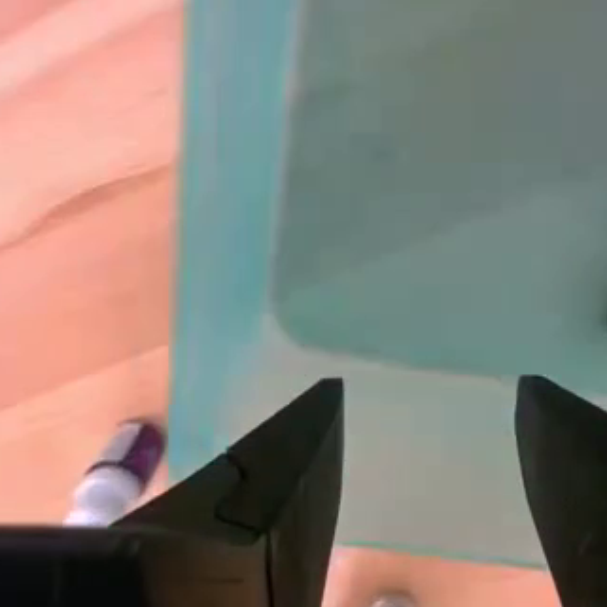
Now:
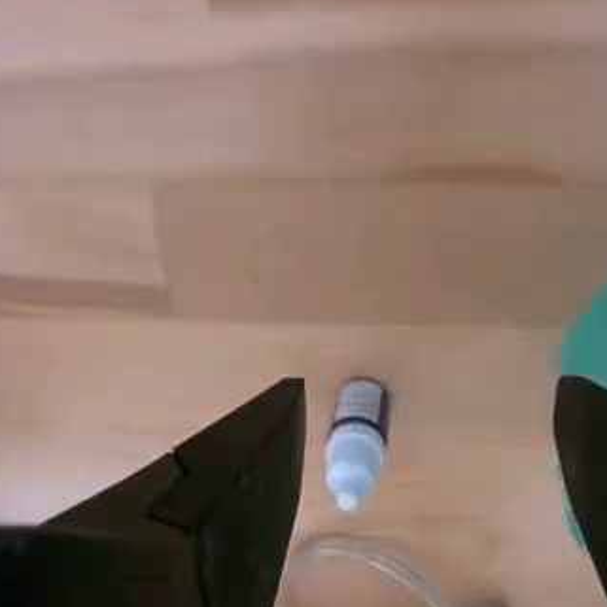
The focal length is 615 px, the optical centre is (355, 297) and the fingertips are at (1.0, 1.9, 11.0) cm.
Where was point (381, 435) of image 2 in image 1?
[133, 474]
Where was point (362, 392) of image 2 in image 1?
[118, 435]
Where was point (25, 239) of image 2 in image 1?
out of view
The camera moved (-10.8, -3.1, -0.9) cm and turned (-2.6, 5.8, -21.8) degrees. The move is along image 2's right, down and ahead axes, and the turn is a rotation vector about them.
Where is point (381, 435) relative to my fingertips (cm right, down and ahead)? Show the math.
In image 1: (133, 474)
Lens distortion: small
Corrected for the turn = (133, 474) rotated by (2.6, -5.8, 21.8) degrees = (16, 342)
Parallax in x = 16 - 381 = -365 px
Pixels from centre = 16 - 355 = -339 px
Depth = (focal length · move right - pixels from centre · move ahead) / parallax = (615 · (-10.8) - (-339) · (-0.9)) / (-365) = (-6642 - 305.1) / (-365) = -6947.1 / (-365) = 19.0 cm
Right of the camera = (x - centre x) · depth / focal length = (381 - 355) · 19.0 / 615 = 0.8 cm
Down from the camera = (y - centre y) · depth / focal length = (435 - 297) · 19.0 / 615 = 4.3 cm
Offset = (right, down, depth) - fingertips = (0.8, 4.3, 19.0) - (1.0, 1.9, 11.0) = (-0.2, 2.4, 8.0) cm
If I closed now, would that point be between the fingertips? no
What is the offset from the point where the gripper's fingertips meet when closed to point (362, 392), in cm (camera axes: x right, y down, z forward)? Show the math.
In image 1: (118, 435)
Lens distortion: small
Corrected for the turn = (118, 435) rotated by (2.6, -5.8, 21.8) degrees = (15, 299)
Parallax in x = 15 - 362 = -347 px
Pixels from centre = 15 - 355 = -340 px
Depth = (focal length · move right - pixels from centre · move ahead) / parallax = (615 · (-10.8) - (-340) · (-0.9)) / (-347) = (-6642 - 306) / (-347) = -6948 / (-347) = 20.0 cm
Right of the camera = (x - centre x) · depth / focal length = (362 - 355) · 20.0 / 615 = 0.2 cm
Down from the camera = (y - centre y) · depth / focal length = (392 - 297) · 20.0 / 615 = 3.1 cm
Offset = (right, down, depth) - fingertips = (0.2, 3.1, 20.0) - (1.0, 1.9, 11.0) = (-0.8, 1.2, 9.0) cm
If I closed now, would that point be between the fingertips? no
